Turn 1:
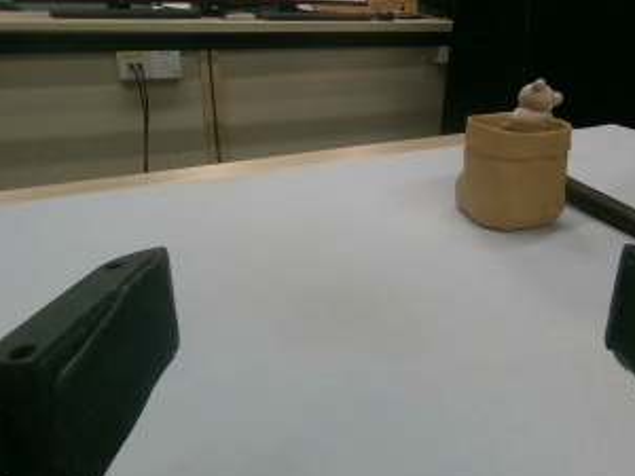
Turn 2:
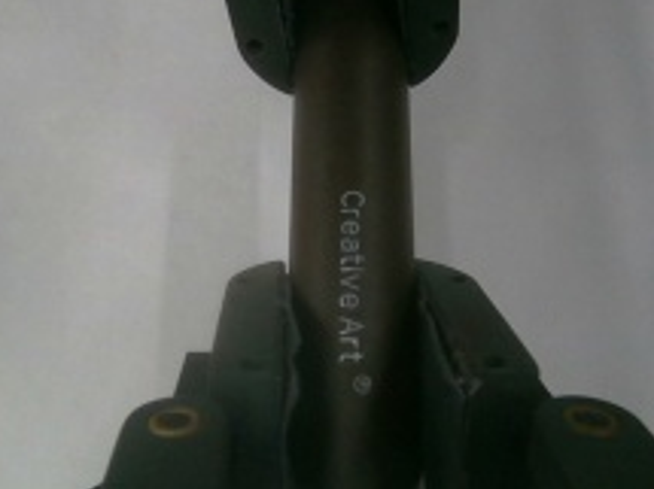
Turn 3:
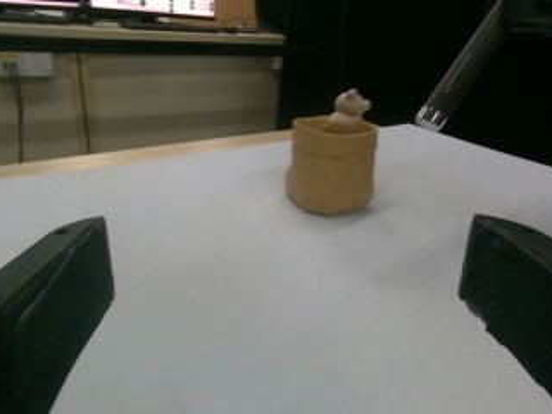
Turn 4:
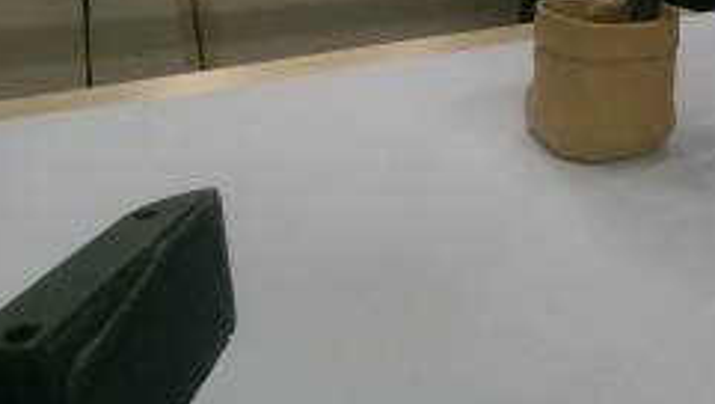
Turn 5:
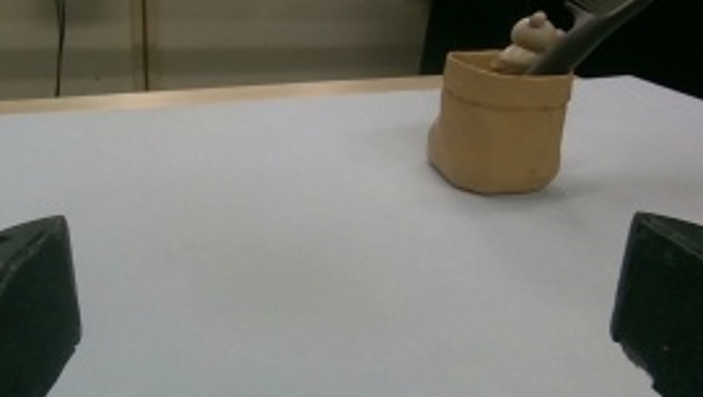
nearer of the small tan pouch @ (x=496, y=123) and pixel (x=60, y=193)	Pixel (x=60, y=193).
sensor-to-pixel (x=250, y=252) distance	10.8 in.
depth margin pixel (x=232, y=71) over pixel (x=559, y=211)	47.4 in.
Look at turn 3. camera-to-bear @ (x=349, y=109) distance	13.9 in.
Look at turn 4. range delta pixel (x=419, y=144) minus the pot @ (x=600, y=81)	2.0 in.
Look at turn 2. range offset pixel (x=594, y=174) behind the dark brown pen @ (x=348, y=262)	3.1 in.
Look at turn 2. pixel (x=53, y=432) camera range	5.4 in.
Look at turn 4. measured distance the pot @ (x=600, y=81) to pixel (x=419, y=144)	4.1 in.
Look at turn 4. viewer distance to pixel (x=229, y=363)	8.9 in.
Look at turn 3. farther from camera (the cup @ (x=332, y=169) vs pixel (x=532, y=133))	Pixel (x=532, y=133).
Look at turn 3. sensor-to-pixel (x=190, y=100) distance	61.0 in.
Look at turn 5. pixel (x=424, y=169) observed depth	15.3 in.
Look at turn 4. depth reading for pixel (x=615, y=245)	10.7 in.
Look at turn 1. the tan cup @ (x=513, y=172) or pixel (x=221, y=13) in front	The tan cup @ (x=513, y=172).
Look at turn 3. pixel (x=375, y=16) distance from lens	47.6 in.
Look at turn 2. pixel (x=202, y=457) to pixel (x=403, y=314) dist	1.3 in.
